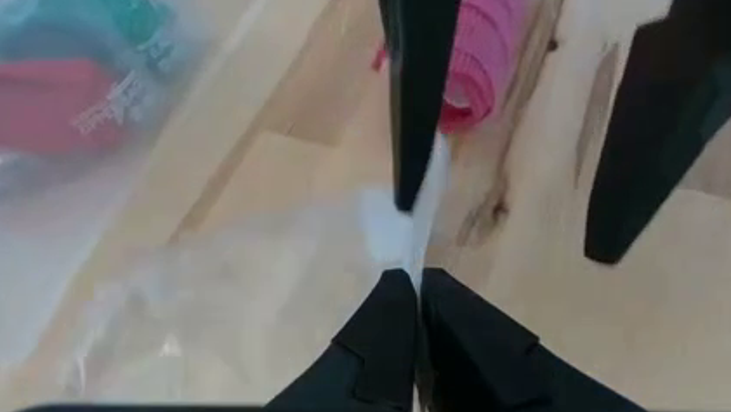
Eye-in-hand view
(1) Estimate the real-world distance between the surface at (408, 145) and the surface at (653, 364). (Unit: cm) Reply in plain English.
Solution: The segment joining the surface at (408, 145) and the surface at (653, 364) has a length of 14.0 centimeters.
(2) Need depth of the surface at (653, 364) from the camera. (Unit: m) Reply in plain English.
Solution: The z-distance from the camera to the surface at (653, 364) is 0.210 meters.
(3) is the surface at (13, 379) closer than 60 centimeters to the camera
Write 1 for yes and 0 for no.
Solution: 1
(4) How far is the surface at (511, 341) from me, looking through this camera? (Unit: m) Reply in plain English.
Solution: Relative to the camera, the surface at (511, 341) sits at a depth of 0.075 meters.
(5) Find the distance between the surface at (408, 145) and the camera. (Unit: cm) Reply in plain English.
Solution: Along the camera's viewing axis, the surface at (408, 145) is 14.1 centimeters out.
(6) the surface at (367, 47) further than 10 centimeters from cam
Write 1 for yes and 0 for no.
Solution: 1
